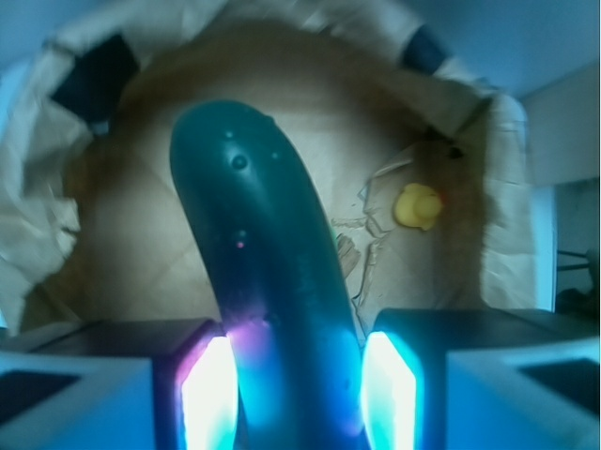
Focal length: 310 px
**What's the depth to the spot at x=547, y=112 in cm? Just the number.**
22.6

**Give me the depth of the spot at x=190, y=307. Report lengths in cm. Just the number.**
21.0

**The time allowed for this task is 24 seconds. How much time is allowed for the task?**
24 seconds

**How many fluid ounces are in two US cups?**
Two US cups hold 16 US fluid ounces.

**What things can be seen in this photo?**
A dark green pickle-shaped object, a duck, brown paper and gripper fingers

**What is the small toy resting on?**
Brown paper

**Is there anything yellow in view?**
Yes, there is.

